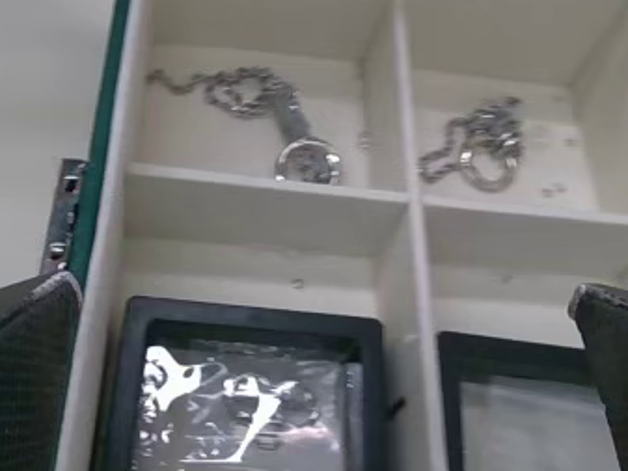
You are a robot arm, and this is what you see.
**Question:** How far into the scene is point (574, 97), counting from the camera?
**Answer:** 0.270 metres

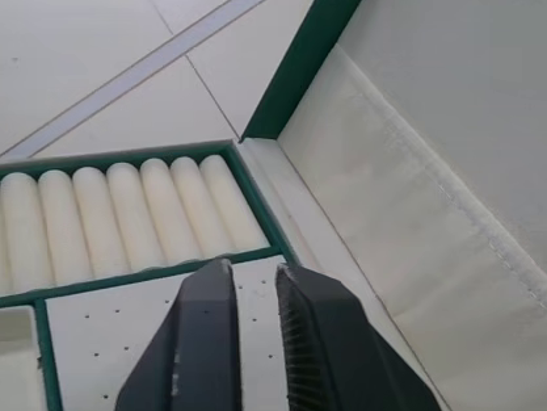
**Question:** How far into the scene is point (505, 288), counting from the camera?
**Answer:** 0.164 metres

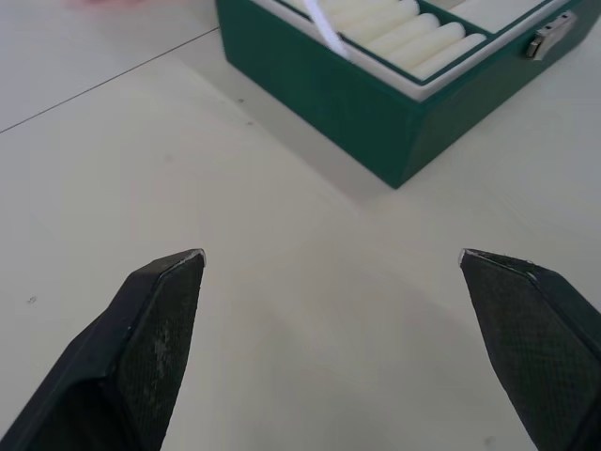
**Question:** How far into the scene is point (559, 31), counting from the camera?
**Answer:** 0.210 metres

